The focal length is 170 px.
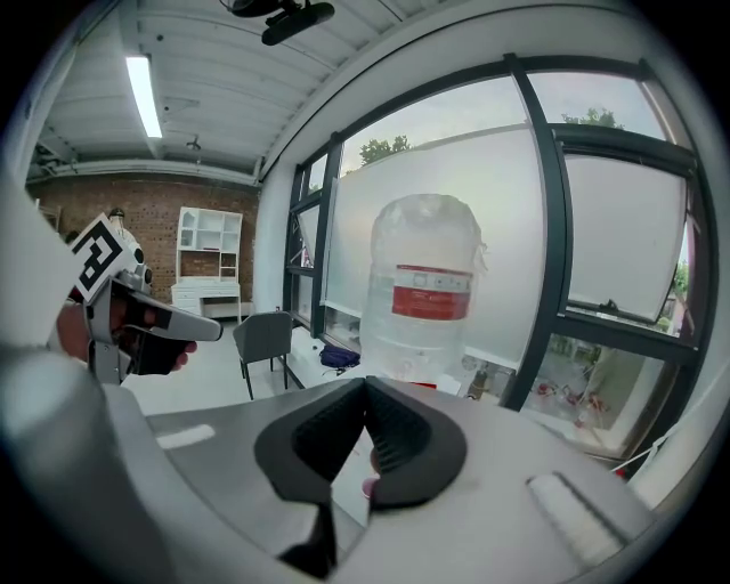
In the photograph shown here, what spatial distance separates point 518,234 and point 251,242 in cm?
339.5

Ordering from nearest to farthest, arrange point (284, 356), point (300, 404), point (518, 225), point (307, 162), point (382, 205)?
point (300, 404) < point (518, 225) < point (382, 205) < point (284, 356) < point (307, 162)

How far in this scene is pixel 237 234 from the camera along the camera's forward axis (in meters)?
2.363

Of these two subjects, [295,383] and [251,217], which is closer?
[295,383]

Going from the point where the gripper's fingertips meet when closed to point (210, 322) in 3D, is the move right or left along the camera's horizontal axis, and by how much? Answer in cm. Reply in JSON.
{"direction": "left", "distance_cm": 16.2}

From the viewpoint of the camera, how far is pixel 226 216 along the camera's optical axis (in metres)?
2.193

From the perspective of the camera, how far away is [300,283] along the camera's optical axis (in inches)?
89.43

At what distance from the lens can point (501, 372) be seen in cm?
73.5

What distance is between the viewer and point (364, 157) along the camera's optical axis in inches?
51.03

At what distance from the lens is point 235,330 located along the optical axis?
0.998m

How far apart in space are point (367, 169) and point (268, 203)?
1653 millimetres

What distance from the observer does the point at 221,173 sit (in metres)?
1.894

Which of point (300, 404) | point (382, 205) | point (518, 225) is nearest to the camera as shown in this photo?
point (300, 404)

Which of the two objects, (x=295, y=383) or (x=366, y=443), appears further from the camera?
(x=295, y=383)

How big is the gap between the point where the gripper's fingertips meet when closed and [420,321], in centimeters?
24.2

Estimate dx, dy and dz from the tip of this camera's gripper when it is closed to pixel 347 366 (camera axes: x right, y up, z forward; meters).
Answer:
(-0.121, -0.508, 1.153)

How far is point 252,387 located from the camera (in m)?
1.308

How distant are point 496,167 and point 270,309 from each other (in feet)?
8.726

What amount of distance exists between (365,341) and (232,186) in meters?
3.452

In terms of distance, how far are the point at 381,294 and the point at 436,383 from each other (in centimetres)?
25.4

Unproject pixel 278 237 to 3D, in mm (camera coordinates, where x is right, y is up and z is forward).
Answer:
(-1147, 747, 2135)

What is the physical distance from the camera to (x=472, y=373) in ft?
2.882

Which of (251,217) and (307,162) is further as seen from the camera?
(251,217)

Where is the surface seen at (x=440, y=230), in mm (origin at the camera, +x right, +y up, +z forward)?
(143, 116, 297)

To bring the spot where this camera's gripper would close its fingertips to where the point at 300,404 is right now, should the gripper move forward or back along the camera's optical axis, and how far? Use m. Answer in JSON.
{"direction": "back", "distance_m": 0.035}

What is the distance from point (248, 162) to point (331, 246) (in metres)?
2.491

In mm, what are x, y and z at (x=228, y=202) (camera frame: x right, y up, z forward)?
(-2251, 1512, 2248)
